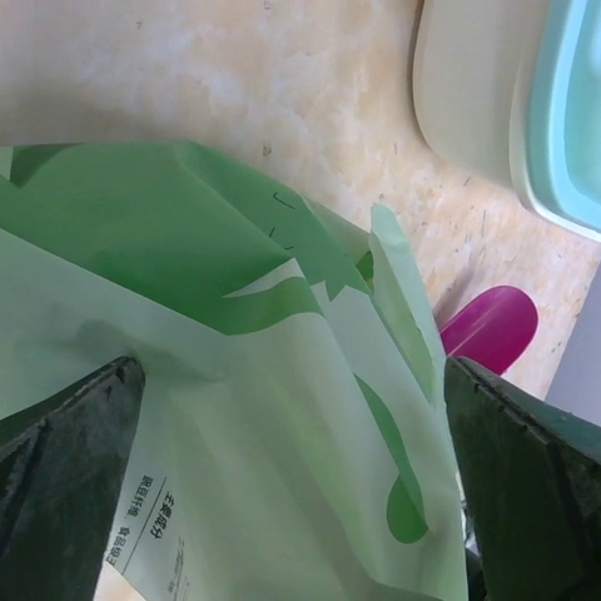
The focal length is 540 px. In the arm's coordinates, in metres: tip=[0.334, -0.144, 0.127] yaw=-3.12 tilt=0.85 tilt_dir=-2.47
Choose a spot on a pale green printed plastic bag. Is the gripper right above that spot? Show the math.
Pale green printed plastic bag: at (58, 259)
Spot straight below the gripper: (290, 370)
Offset right in the picture ≈ -0.040 m
Offset up in the picture ≈ 0.029 m
Picture right, in the arm's axes = (cos(yaw), sin(yaw)) = (cos(-3.12), sin(-3.12)) = (-1.000, -0.022)
Picture up, in the arm's axes = (-sin(yaw), cos(yaw)) = (0.022, -1.000)
Move = offset right × picture right + offset up × picture up = -0.040 × (-1.000, -0.022) + 0.029 × (0.022, -1.000) = (0.041, -0.028) m
Goal = tip + move = (0.334, -0.144) + (0.041, -0.028) = (0.375, -0.172) m
Distance to move = √(0.041² + (-0.028)²) = 0.050 m
Lined up (within 0.02 m)? 0.050 ≥ 0.02, so no
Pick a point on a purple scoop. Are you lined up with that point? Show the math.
Purple scoop: at (486, 334)
Spot straight below the gripper: (290, 370)
Offset right in the picture ≈ 0.295 m
Offset up in the picture ≈ -0.117 m (measured in the arm's xy plane; from this camera angle, the point appears above the landing spot)
Picture right, in the arm's axes = (cos(yaw), sin(yaw)) = (cos(-3.12), sin(-3.12)) = (-1.000, -0.022)
Picture up, in the arm's axes = (-sin(yaw), cos(yaw)) = (0.022, -1.000)
Move = offset right × picture right + offset up × picture up = 0.295 × (-1.000, -0.022) + (-0.117) × (0.022, -1.000) = (-0.298, 0.111) m
Goal = tip + move = (0.334, -0.144) + (-0.298, 0.111) = (0.036, -0.033) m
Distance to move = √((-0.298)² + 0.111²) = 0.318 m
Lined up (within 0.02 m)? 0.318 ≥ 0.02, so no
